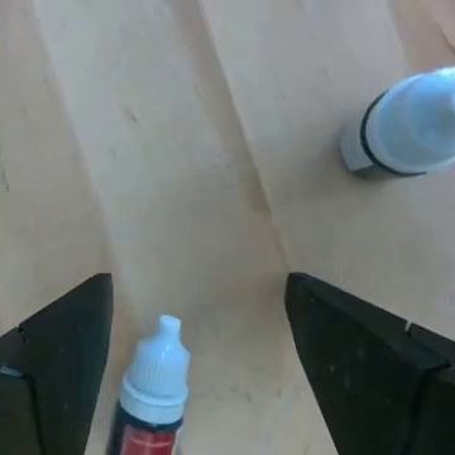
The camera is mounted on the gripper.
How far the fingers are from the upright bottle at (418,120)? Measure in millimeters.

Looks like 62 mm.

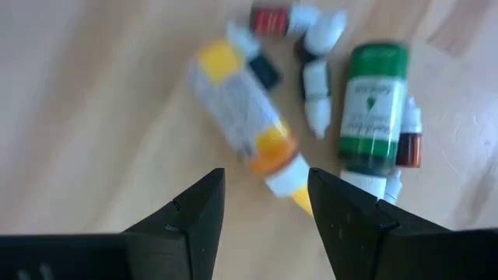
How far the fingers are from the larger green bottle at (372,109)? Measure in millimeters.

Looks like 82 mm.

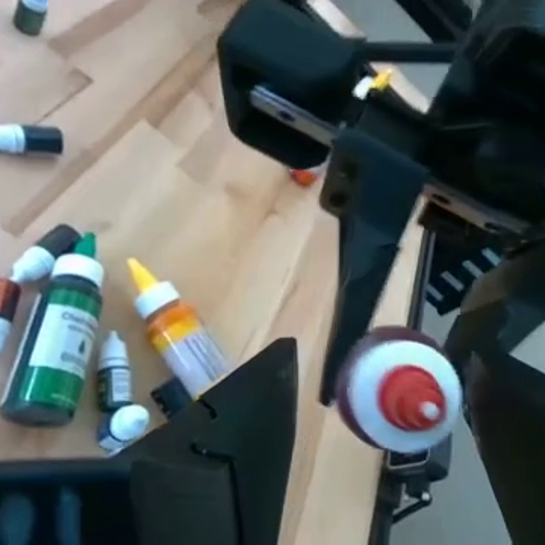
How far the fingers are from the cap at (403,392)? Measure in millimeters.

Looks like 9 mm.

